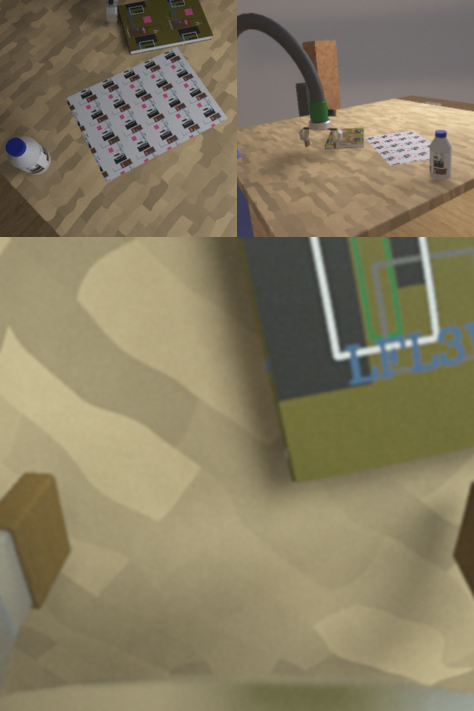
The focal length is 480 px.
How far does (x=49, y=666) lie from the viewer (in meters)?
0.17

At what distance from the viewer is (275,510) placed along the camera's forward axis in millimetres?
127

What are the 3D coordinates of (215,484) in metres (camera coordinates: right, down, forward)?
(-0.005, 0.003, 0.125)

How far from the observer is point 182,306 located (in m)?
0.10

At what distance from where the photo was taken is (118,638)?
0.16 meters

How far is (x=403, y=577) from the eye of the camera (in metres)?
0.14

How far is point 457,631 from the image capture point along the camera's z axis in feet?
0.48

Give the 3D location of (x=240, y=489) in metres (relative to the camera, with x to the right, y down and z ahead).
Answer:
(0.001, 0.004, 0.125)

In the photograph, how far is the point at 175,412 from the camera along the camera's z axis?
11.6cm

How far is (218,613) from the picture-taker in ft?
0.48

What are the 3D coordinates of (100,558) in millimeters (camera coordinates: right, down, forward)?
(-41, 26, 140)

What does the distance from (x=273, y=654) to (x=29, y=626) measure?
8.8cm

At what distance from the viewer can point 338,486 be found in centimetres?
12.2
